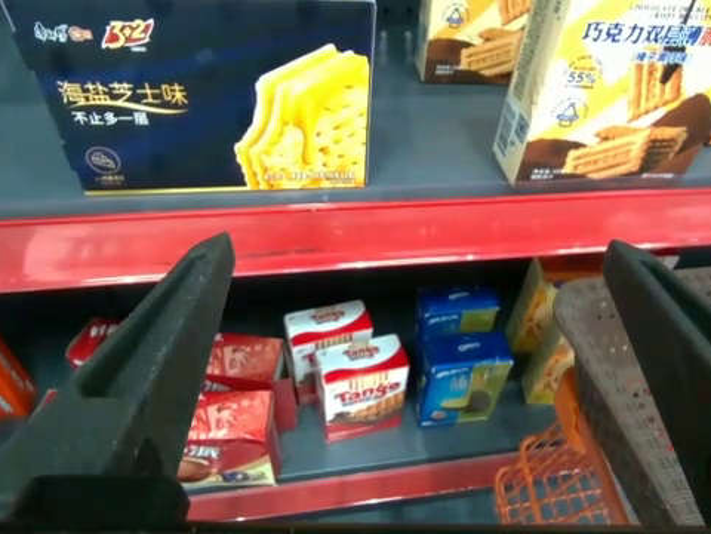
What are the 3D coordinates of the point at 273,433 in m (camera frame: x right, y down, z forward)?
(-0.098, 0.201, 0.588)

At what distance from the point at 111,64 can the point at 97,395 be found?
0.21 m

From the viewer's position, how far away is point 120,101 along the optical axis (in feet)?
0.82

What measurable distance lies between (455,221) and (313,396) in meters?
0.42

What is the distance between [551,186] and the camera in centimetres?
30.1

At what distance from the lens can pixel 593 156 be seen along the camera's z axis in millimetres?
285

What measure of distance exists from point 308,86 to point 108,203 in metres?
0.14

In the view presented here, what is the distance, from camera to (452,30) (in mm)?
377

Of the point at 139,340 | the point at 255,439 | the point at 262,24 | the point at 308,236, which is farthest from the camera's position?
the point at 255,439

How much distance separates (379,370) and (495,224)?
297 millimetres

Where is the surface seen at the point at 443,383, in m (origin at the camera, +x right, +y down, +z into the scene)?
(0.107, 0.141, 0.580)

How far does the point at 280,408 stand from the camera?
0.62m

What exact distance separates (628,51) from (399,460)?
535mm

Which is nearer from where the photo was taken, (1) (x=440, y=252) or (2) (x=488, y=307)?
(1) (x=440, y=252)

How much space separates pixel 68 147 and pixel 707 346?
0.964ft

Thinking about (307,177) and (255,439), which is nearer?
(307,177)

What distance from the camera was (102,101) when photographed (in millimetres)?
251

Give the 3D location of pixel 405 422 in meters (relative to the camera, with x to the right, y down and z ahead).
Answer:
(0.068, 0.210, 0.654)

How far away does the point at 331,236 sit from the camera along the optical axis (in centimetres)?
29.9

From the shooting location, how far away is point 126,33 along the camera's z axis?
229 mm

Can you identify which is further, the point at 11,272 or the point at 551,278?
the point at 551,278

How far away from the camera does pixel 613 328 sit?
30.4 cm

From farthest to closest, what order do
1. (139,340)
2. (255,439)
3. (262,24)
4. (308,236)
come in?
1. (255,439)
2. (308,236)
3. (262,24)
4. (139,340)
